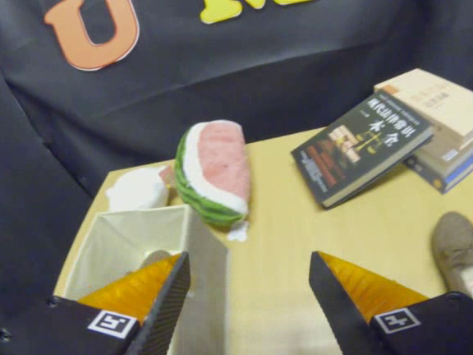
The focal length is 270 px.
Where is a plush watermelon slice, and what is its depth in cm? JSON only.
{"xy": [210, 155], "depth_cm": 51.0}
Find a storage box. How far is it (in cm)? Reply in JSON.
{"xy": [130, 233], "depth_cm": 42.8}
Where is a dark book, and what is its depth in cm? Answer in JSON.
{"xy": [378, 133], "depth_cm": 47.9}
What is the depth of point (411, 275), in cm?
30.1
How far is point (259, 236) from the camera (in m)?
0.474
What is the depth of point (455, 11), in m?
0.593
